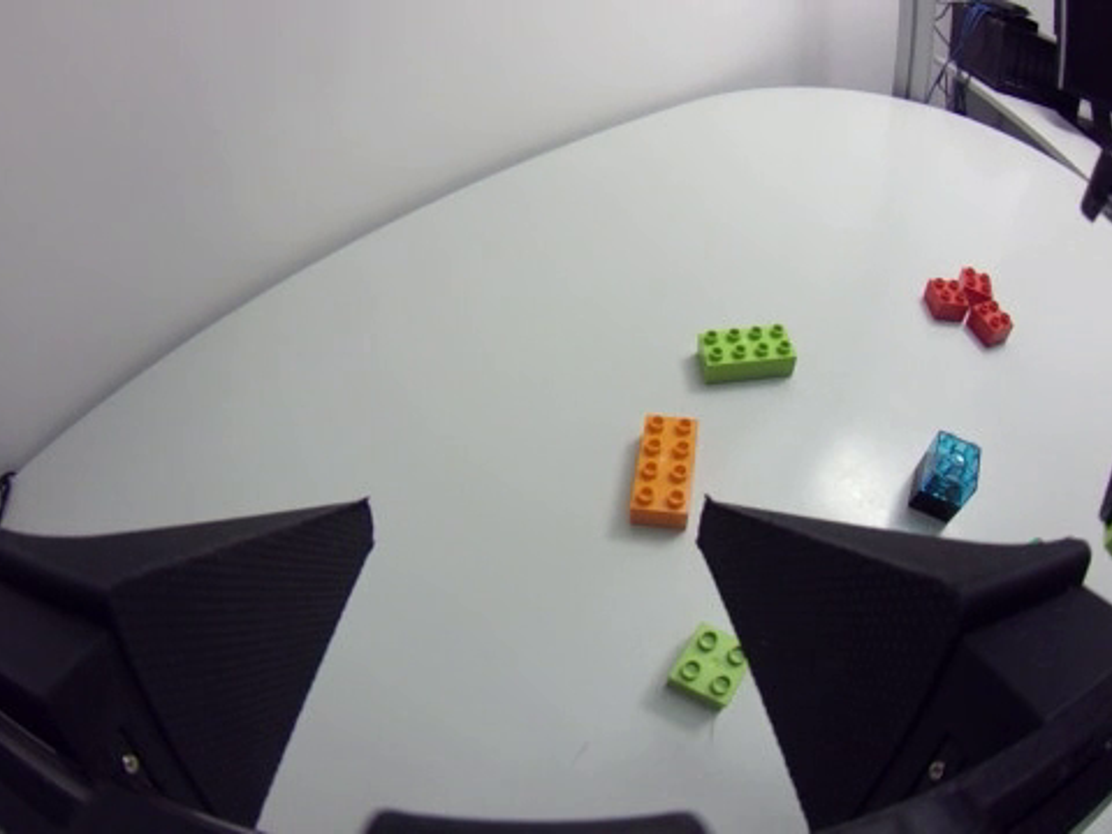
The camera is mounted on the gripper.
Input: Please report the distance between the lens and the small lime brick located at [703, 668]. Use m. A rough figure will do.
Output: The small lime brick located at [703, 668] has a depth from the camera of 0.20 m.
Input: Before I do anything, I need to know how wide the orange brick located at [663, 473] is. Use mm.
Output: The orange brick located at [663, 473] is approximately 31 mm in width.
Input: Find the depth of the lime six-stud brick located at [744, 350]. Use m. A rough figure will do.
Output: The camera sees the lime six-stud brick located at [744, 350] at a depth of 0.32 m.
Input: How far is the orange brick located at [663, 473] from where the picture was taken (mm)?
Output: The camera is separated from the orange brick located at [663, 473] by 276 mm.
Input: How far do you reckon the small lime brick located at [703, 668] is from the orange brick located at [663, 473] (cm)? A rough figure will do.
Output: As the crow flies, the small lime brick located at [703, 668] to the orange brick located at [663, 473] is 11 cm.
